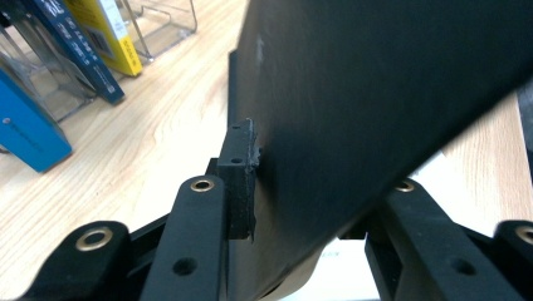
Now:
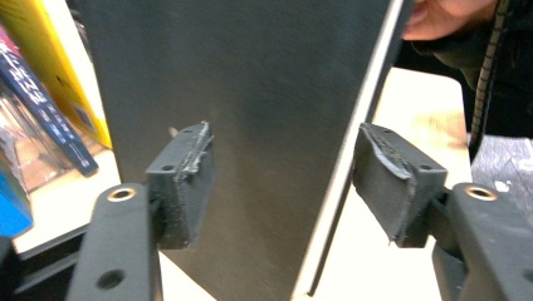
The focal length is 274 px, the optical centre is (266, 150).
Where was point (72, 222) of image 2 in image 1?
[110, 147]
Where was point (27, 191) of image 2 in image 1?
[56, 120]
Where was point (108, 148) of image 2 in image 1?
[130, 76]
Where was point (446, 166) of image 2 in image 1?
hidden
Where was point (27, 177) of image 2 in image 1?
[52, 107]
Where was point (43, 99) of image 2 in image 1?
[61, 11]
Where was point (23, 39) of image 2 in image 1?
out of view
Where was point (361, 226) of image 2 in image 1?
hidden
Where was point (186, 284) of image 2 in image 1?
hidden
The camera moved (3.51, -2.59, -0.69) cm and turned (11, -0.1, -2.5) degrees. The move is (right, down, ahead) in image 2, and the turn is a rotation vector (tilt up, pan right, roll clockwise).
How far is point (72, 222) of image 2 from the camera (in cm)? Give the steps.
Same point in image 1: (110, 147)
Lens distortion: small
Corrected for the turn = (110, 147) rotated by (-11, 0.1, 2.5) degrees = (108, 193)
Shift in x = 108 - 72 = 36 px
Pixels from centre = 108 - 266 = -158 px
Depth = (focal length * move right - pixels from centre * move ahead) / shift = (274 * 3.51 - (-158) * (-0.69)) / 36 = (961.74 - 109.02) / 36 = 852.72 / 36 = 23.7 cm
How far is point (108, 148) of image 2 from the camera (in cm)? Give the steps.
Same point in image 1: (130, 76)
Lens distortion: small
Corrected for the turn = (130, 76) rotated by (-11, 0.1, 2.5) degrees = (137, 125)
Shift in x = 137 - 108 = 29 px
Pixels from centre = 137 - 266 = -129 px
Depth = (focal length * move right - pixels from centre * move ahead) / shift = (274 * 3.51 - (-129) * (-0.69)) / 29 = (961.74 - 89.01) / 29 = 872.73 / 29 = 30.1 cm
